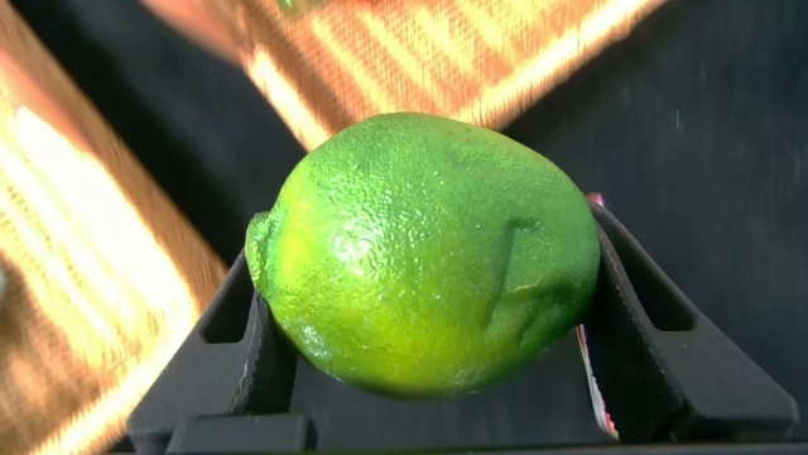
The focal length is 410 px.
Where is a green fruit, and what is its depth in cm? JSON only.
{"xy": [424, 253], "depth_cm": 6.8}
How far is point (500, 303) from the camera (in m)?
0.071
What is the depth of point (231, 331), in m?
0.085
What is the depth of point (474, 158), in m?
0.078
